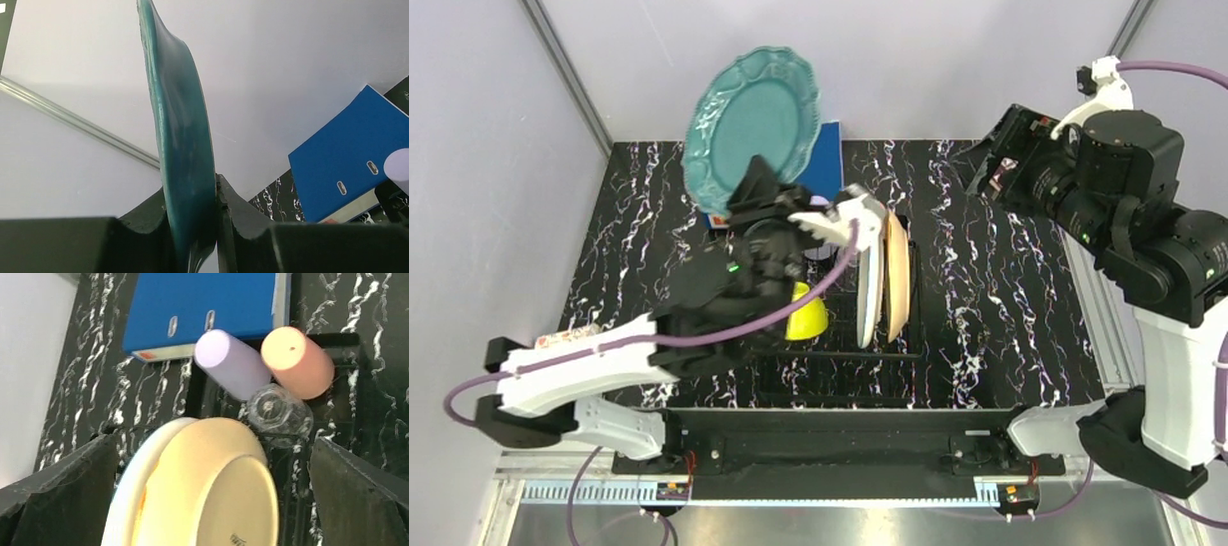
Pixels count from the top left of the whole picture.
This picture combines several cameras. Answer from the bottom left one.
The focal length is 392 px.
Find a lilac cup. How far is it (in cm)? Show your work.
Location: (230, 361)
Endpoints: (215, 381), (248, 346)
Apparent size = √((248 − 215)² + (381 − 346)²) = 48 px
True size ≈ 7.5 cm
Distance = focal length × true size / apparent size = 392 × 7.5 / 48 = 61.2 cm
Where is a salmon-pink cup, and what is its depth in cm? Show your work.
Location: (298, 361)
Endpoints: (279, 384), (315, 341)
Apparent size = √((315 − 279)² + (384 − 341)²) = 56 px
True size ≈ 7.5 cm
Distance = focal length × true size / apparent size = 392 × 7.5 / 56 = 52.5 cm
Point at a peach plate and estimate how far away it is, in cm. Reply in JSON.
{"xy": [230, 539], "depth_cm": 30.8}
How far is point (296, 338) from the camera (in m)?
0.516
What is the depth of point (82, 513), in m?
0.113
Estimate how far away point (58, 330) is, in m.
1.013
